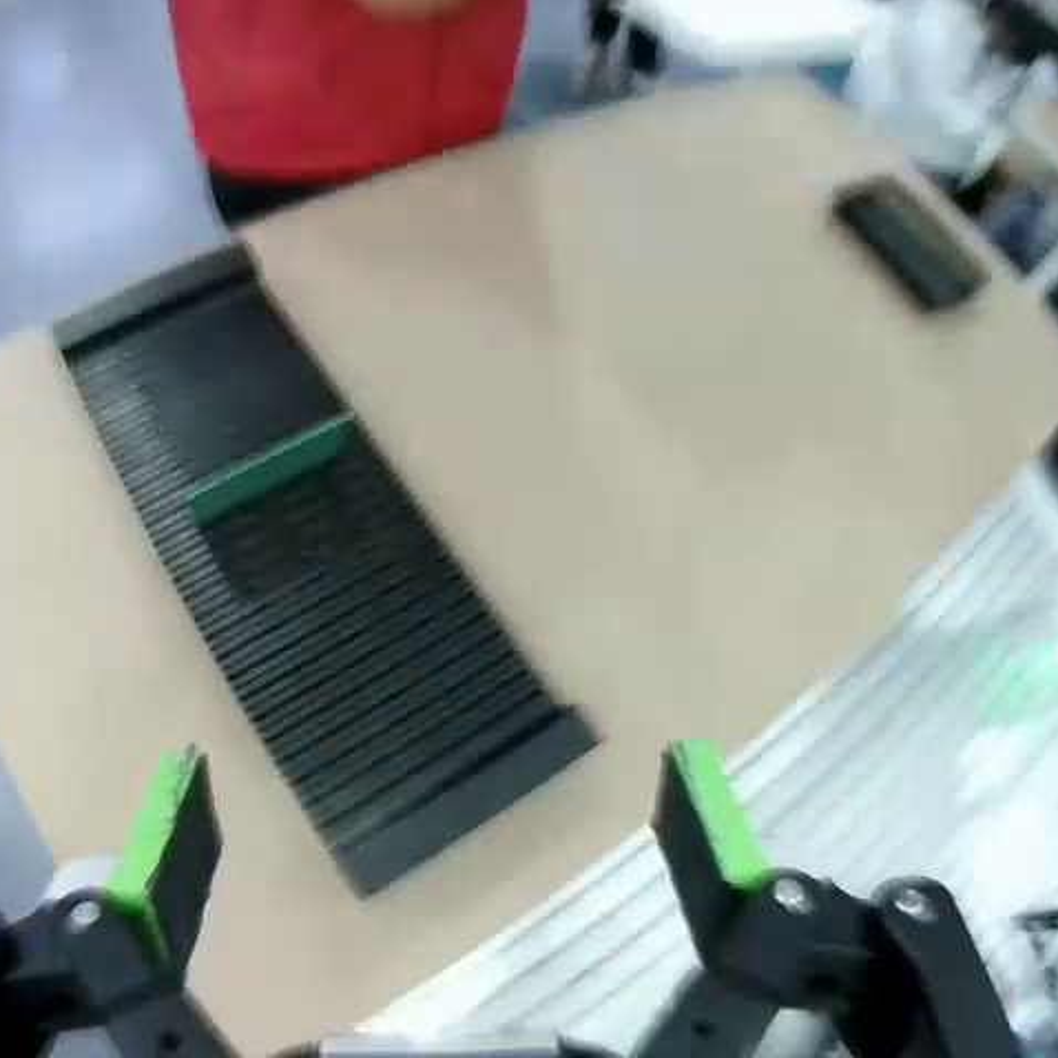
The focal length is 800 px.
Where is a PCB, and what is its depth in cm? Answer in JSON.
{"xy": [275, 465], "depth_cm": 52.8}
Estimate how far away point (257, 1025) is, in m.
0.43
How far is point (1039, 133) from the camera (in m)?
1.27
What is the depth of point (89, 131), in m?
2.03
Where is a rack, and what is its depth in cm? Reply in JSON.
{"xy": [377, 682], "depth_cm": 50.5}
